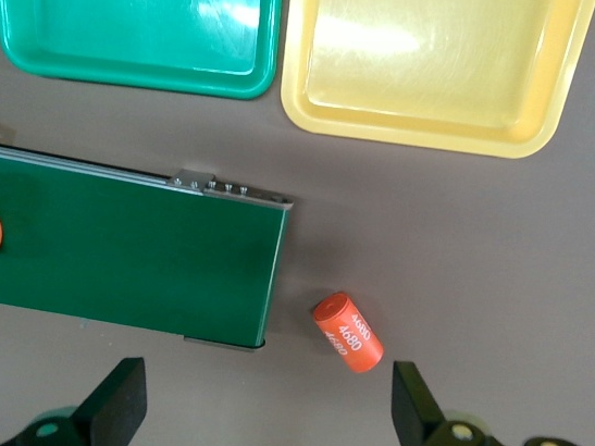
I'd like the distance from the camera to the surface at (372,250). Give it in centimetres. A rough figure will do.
47 centimetres.
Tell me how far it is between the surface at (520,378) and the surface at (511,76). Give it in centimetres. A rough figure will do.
36 centimetres.
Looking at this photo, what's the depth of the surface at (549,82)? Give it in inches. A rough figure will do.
15 inches.
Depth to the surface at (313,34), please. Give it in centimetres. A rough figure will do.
39 centimetres.
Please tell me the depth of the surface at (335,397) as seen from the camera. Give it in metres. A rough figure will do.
0.53 metres.
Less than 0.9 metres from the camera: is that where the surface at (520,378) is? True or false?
True.
